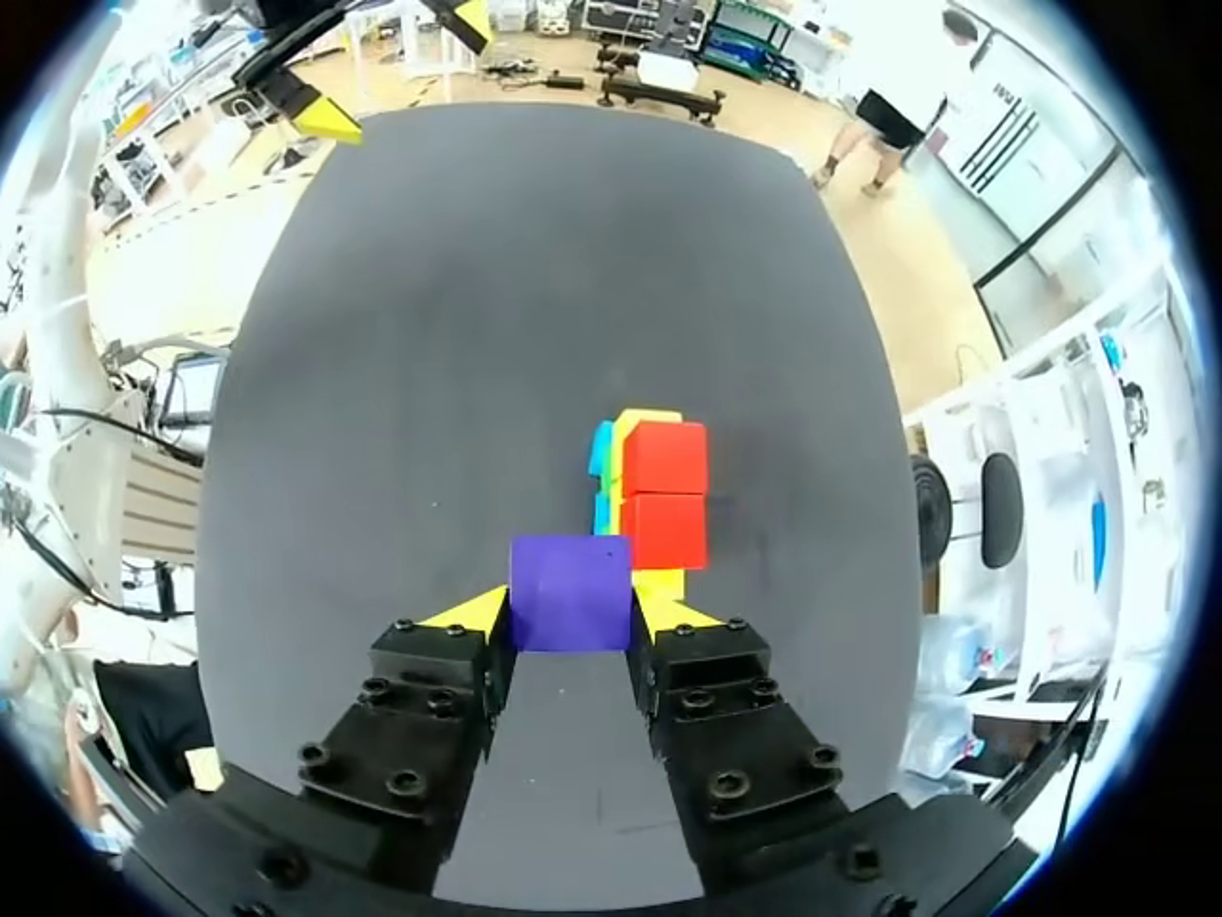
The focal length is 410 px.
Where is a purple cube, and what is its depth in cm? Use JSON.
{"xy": [568, 593], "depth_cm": 8.8}
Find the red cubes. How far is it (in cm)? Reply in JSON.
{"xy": [665, 499], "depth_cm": 15.6}
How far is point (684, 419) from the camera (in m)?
0.298
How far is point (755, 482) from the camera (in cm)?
29.2
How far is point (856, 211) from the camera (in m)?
1.717
